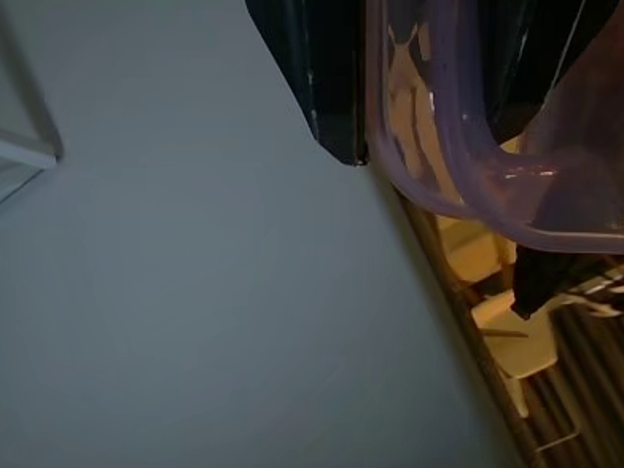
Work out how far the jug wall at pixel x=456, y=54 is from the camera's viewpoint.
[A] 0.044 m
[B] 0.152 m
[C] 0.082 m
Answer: C
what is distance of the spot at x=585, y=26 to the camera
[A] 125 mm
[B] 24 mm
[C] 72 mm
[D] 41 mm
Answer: C
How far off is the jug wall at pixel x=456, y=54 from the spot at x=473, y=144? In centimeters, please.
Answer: 1.6 cm
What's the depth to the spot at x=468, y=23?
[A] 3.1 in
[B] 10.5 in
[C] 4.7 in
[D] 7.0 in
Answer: A
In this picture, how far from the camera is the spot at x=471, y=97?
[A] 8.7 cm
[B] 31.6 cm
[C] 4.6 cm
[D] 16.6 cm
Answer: A
